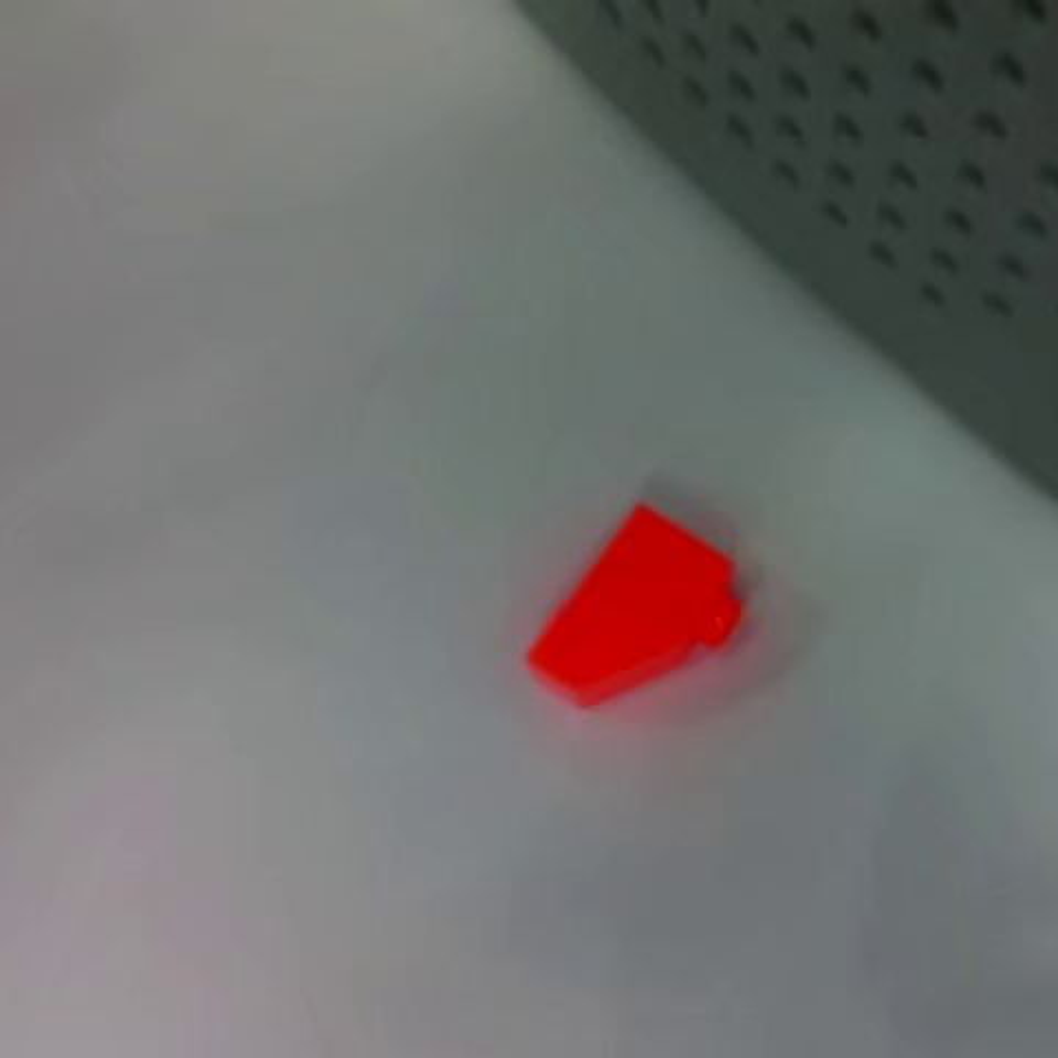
Not the length, the width: how wide is the red wedge block at (635, 607)?
Around 0.034 meters, I'd say.

Who's closer to the camera, the red wedge block at (635, 607) or the storage bin at (1056, 199)?
It looks like the storage bin is nearer.

